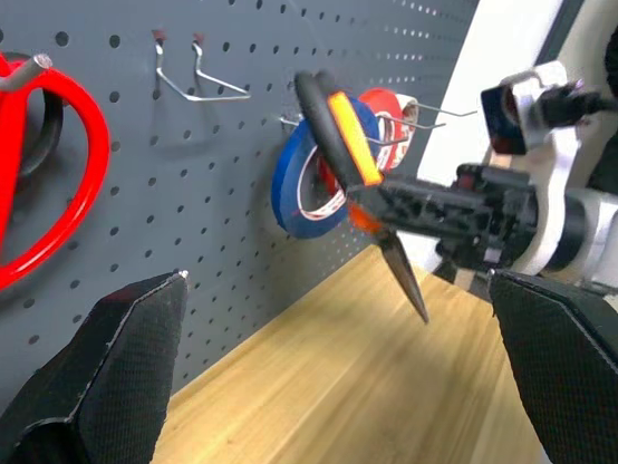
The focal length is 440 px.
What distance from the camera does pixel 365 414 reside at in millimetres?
369

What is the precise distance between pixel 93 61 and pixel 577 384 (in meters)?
0.200

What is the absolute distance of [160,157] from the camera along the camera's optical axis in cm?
23.6

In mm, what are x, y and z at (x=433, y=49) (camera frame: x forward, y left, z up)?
(516, -145, 213)

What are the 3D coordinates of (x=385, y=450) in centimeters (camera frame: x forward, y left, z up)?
(34.3, -6.1, -17.5)

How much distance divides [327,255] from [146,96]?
32.8 cm

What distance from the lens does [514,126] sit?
23.2cm

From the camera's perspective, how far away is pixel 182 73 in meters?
0.224

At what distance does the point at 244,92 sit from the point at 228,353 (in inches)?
9.25

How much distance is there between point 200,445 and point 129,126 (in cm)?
23.1

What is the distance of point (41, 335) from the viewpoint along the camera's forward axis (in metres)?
0.219

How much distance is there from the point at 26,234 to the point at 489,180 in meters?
0.232

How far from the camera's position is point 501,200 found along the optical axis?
0.235 m

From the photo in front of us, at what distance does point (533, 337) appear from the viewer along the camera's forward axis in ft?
0.281

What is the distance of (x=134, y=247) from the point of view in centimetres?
24.8

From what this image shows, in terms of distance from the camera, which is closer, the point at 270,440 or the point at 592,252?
the point at 592,252

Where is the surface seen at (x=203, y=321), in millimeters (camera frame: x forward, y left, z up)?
(343, 84, -72)

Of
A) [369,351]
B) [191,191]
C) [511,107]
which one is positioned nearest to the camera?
[511,107]

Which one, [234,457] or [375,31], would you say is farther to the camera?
[375,31]

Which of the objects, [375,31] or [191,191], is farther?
[375,31]

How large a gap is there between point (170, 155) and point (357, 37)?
0.204m

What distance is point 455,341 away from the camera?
1.588 ft

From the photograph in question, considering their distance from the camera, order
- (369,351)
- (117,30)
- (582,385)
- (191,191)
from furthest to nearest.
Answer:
(369,351), (191,191), (117,30), (582,385)
